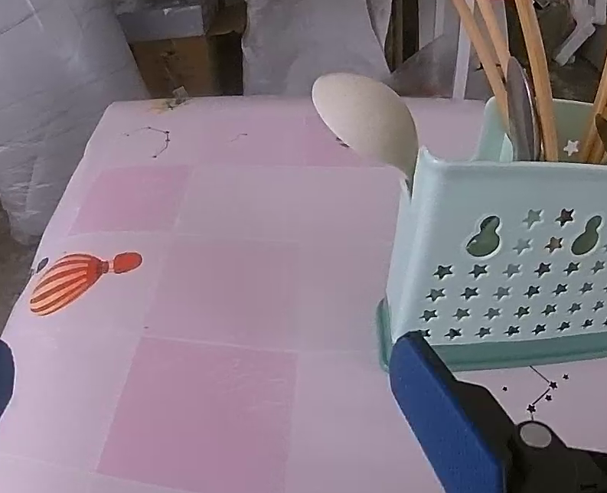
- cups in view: NO
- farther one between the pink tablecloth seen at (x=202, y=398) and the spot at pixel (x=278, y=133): the spot at pixel (x=278, y=133)
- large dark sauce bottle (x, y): no large dark sauce bottle in this image
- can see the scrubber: NO
